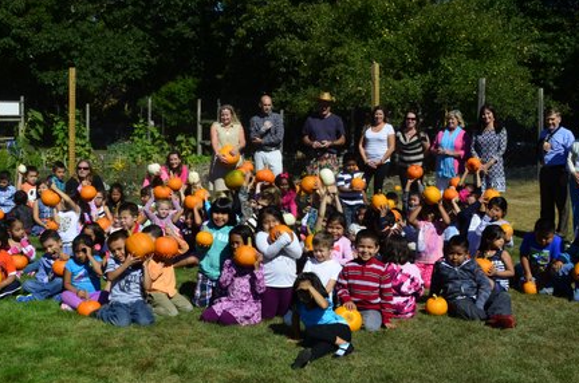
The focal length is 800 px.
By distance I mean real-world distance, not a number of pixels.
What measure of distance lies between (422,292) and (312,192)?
239 centimetres

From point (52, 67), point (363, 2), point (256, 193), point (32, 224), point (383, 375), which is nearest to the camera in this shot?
point (383, 375)

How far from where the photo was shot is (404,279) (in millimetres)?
8001

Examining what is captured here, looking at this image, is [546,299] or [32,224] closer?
[546,299]

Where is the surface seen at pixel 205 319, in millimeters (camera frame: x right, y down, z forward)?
(-811, 1237, 7746)

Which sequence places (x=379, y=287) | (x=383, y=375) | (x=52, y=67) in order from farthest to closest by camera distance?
1. (x=52, y=67)
2. (x=379, y=287)
3. (x=383, y=375)

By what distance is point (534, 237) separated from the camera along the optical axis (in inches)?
375

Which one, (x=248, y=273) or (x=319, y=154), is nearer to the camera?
(x=248, y=273)

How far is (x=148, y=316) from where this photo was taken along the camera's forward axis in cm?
759

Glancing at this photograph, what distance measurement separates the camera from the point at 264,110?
1143 cm

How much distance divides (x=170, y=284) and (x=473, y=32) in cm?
1655

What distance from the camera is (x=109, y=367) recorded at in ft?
20.5

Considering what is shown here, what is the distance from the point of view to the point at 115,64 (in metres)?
40.8

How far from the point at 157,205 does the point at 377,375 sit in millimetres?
4700

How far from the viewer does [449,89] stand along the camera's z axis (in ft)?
69.8

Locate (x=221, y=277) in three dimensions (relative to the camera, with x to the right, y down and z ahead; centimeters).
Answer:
(-68, 86, 799)

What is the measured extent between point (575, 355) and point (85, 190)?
274 inches

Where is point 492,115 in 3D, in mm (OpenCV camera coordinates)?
(2823, -1056, 11296)

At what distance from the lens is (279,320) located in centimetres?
778

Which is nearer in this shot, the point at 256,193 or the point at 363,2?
the point at 256,193

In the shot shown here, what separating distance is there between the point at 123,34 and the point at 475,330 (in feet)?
125

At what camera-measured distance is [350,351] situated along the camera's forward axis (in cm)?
668

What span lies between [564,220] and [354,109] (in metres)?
12.7
